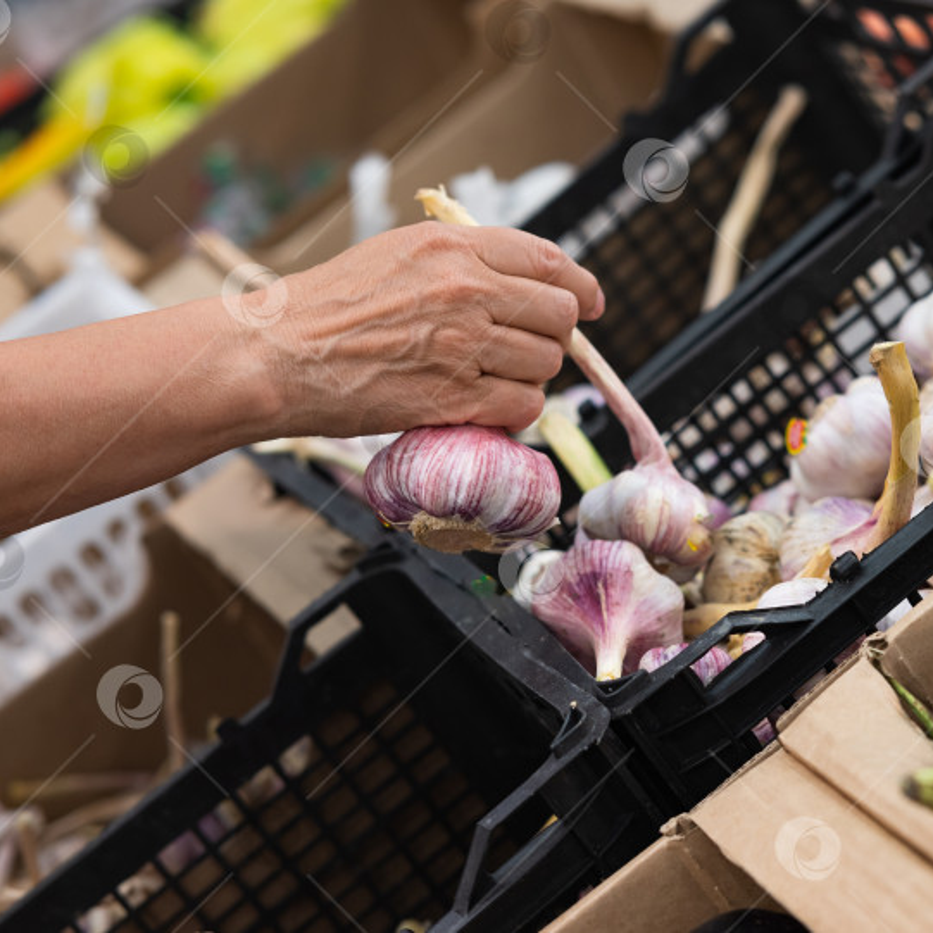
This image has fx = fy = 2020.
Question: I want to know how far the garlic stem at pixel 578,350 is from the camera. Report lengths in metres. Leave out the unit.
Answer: 0.762

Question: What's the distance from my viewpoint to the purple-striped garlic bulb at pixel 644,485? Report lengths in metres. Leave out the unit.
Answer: 0.750

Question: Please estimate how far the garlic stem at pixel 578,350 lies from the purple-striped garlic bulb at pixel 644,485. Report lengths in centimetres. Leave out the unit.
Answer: 5.7

